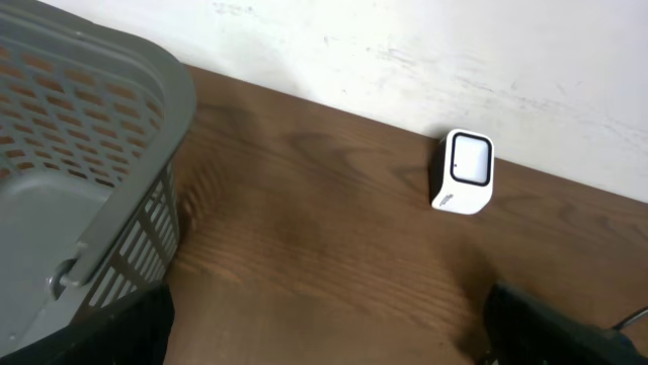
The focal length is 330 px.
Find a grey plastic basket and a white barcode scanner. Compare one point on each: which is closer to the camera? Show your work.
Grey plastic basket: pixel (97, 95), depth ~ 31.5 cm
White barcode scanner: pixel (462, 163), depth ~ 53.4 cm
Compare the depths: 31.5 < 53.4
Closer to the camera: grey plastic basket
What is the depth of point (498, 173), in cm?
63.9
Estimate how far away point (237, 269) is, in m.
0.45
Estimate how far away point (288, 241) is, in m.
0.49
